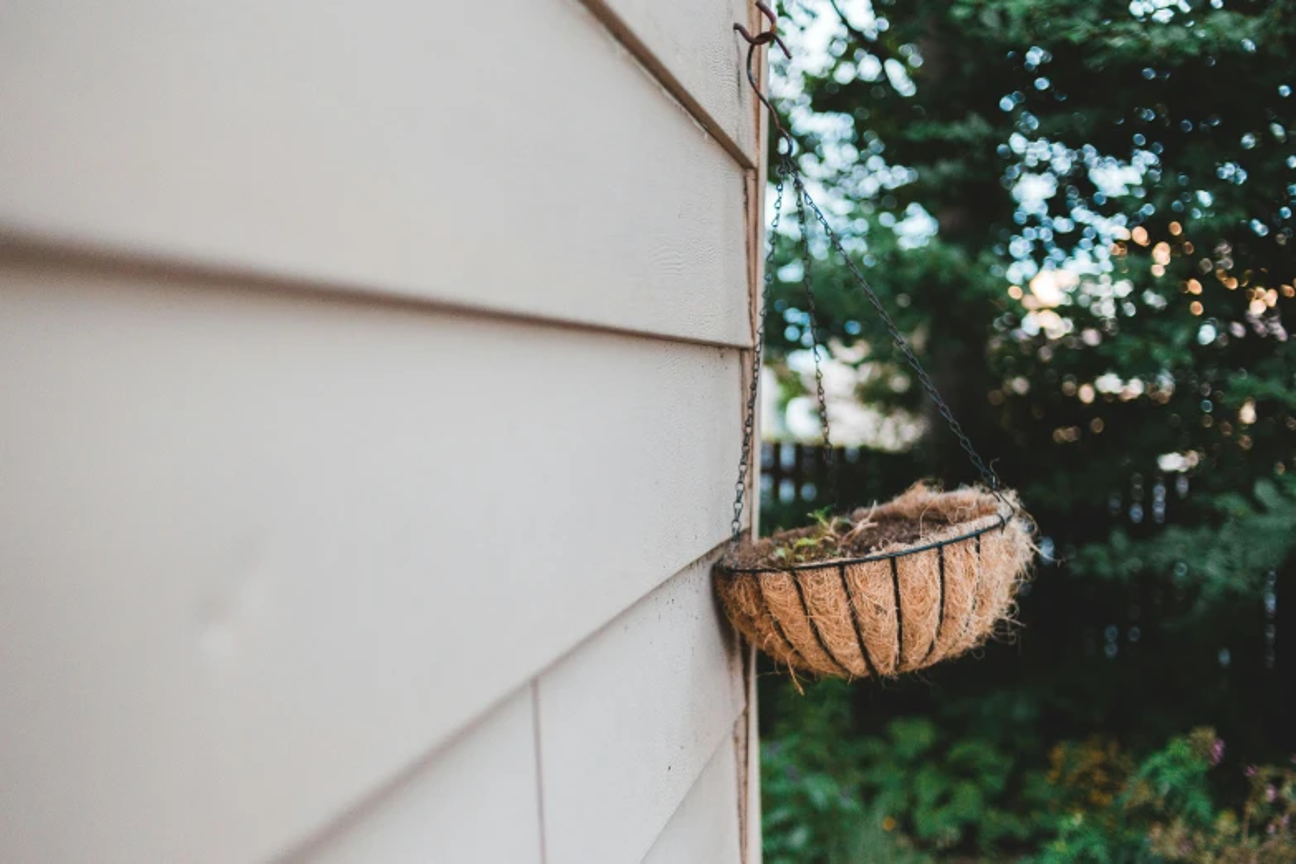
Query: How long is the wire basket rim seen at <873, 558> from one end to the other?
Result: approx. 29.0cm
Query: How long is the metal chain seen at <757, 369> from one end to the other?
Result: approx. 42.9cm
